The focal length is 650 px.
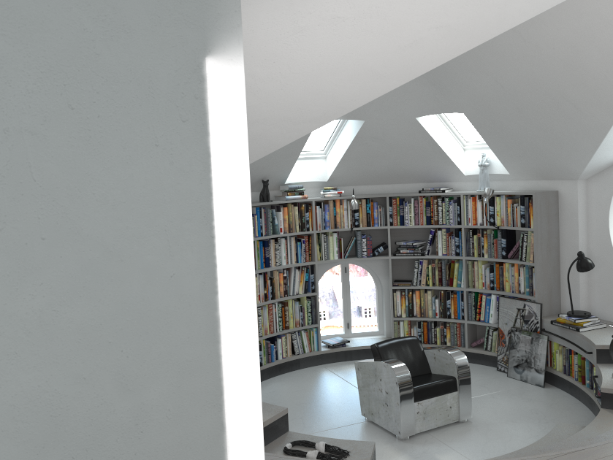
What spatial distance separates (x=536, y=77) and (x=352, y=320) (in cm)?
3044

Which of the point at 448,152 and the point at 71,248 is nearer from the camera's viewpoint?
the point at 71,248

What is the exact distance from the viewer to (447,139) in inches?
295

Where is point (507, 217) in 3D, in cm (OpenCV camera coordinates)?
(228, -15, 732)

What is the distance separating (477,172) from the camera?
25.3ft

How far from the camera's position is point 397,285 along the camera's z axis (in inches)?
318

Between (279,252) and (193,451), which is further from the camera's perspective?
(279,252)

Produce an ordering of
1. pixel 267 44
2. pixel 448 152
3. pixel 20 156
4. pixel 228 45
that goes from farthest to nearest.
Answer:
pixel 448 152
pixel 267 44
pixel 228 45
pixel 20 156

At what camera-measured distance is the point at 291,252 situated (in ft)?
25.6

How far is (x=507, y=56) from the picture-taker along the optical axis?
17.0 ft

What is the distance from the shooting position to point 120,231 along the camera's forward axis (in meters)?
2.47

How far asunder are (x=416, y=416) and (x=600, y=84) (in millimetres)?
3175

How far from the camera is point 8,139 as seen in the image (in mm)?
2298

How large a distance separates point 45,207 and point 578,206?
5.88 meters

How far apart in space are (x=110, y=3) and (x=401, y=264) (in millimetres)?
6386

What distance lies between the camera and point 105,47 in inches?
94.5

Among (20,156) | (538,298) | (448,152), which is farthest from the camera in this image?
(448,152)

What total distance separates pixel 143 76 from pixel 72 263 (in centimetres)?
75

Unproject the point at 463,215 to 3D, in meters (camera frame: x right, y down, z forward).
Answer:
(1.86, -0.17, 7.67)

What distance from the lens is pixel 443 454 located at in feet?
17.9

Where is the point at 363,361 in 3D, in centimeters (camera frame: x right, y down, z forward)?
(54, 125, 618)

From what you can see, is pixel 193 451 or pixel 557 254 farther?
pixel 557 254

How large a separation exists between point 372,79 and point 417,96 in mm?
2974
